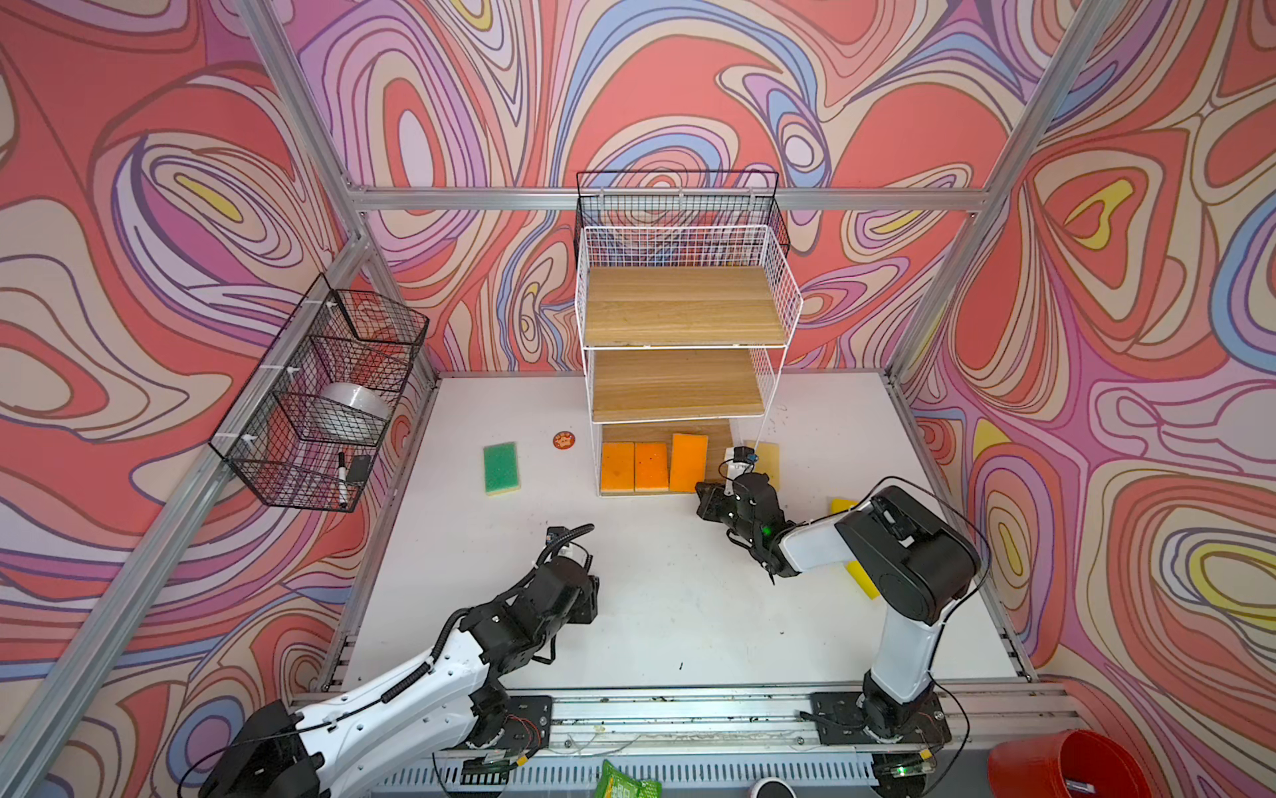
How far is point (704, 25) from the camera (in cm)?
76.2
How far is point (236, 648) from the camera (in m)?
0.661
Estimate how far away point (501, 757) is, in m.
0.705
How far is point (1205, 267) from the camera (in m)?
0.586
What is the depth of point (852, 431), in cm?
113.0
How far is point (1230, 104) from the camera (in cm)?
55.9
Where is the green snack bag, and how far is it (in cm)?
(611, 783), 68.1 cm
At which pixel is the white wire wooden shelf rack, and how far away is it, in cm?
(687, 331), 71.7 cm
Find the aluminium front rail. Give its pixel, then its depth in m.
(646, 723), 0.758 m
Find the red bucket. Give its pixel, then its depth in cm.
(1078, 763), 61.0 cm
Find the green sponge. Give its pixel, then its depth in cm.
(502, 473), 102.2 cm
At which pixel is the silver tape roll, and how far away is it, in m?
(353, 402), 0.744 m
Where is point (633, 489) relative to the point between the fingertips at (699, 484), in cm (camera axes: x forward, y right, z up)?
1.4, -13.4, -1.3
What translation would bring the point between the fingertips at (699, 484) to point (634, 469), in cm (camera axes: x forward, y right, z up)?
3.5, -13.2, 2.7
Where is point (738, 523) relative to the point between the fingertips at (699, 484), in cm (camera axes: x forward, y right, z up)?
-14.9, 4.8, -4.7
